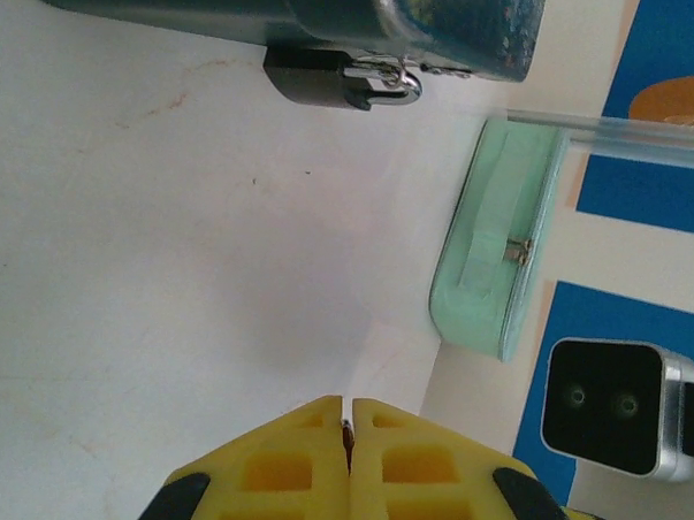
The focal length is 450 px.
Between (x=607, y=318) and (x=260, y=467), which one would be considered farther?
(x=607, y=318)

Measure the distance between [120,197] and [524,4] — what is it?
0.129 m

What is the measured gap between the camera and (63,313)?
107mm

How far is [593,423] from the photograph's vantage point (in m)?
0.158

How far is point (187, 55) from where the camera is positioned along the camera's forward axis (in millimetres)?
120

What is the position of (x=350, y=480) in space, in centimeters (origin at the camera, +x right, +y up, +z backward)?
(0.0, -3.0, -6.2)

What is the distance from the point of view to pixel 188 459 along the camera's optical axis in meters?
0.166

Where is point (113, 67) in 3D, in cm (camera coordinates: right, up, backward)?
(-5.4, 4.4, -10.2)

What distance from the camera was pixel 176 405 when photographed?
0.153 metres

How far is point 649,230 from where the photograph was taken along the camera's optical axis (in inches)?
25.51

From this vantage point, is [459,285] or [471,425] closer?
[459,285]

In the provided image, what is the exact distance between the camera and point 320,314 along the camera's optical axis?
24.1 cm

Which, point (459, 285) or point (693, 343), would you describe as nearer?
point (459, 285)

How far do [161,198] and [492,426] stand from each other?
0.619 metres

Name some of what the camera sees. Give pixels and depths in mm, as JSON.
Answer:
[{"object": "blue tin", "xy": [457, 14], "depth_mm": 77}, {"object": "mint green case", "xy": [492, 244], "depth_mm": 456}, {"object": "padlock", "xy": [338, 81], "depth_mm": 143}]

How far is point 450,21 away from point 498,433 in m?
0.648

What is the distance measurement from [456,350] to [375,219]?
17.53 inches

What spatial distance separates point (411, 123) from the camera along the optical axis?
301 millimetres
